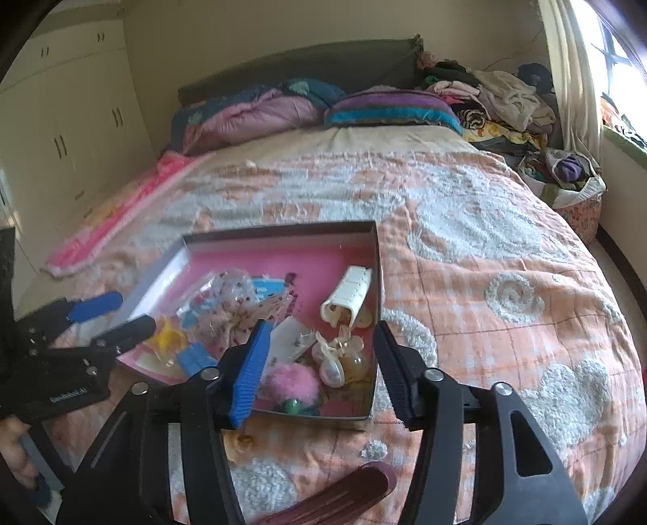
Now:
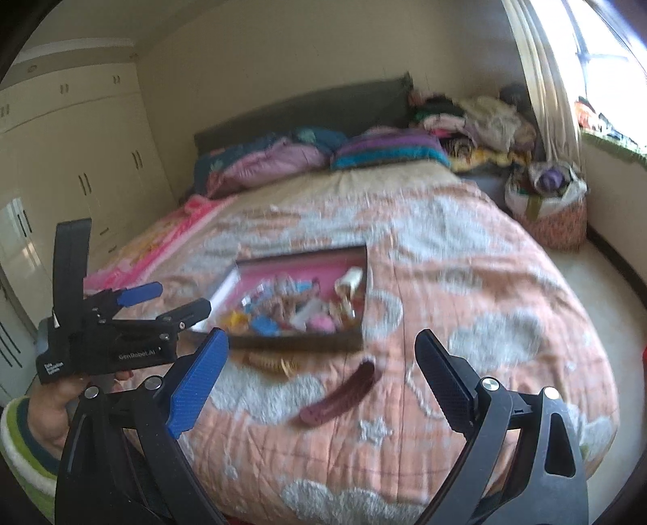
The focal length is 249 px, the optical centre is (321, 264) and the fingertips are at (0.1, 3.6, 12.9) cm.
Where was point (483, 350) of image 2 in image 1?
[546, 424]
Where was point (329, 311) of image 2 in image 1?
[311, 350]
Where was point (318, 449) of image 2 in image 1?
out of view
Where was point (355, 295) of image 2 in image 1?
[358, 318]
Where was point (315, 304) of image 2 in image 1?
[286, 330]
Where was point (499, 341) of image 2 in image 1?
[565, 408]
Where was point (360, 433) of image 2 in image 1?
out of view
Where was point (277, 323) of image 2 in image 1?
[217, 362]
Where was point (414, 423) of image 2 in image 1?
out of view
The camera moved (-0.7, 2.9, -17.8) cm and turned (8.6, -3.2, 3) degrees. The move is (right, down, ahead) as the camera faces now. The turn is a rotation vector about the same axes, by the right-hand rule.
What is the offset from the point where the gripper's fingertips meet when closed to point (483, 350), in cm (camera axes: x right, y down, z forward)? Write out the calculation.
In image 1: (546, 424)
Lens distortion: too large to triangulate
Estimated depth ≈ 24.9 cm
Right of the camera ≈ 20.3 cm
Down from the camera ≈ 10.8 cm
Offset = (right, down, depth) − fingertips = (20.3, 10.8, 24.9) − (0.1, 3.6, 12.9) = (20.2, 7.2, 12.0) cm
Would the fingertips close on that exact spot? no
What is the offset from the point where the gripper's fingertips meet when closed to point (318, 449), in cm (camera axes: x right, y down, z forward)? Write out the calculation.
In image 1: out of view, so can't triangulate
Estimated depth ≈ 20.9 cm
Right of the camera ≈ -0.4 cm
Down from the camera ≈ 19.5 cm
Offset = (right, down, depth) − fingertips = (-0.4, 19.5, 20.9) − (0.1, 3.6, 12.9) = (-0.5, 15.9, 8.0) cm
Would the fingertips close on that exact spot? no
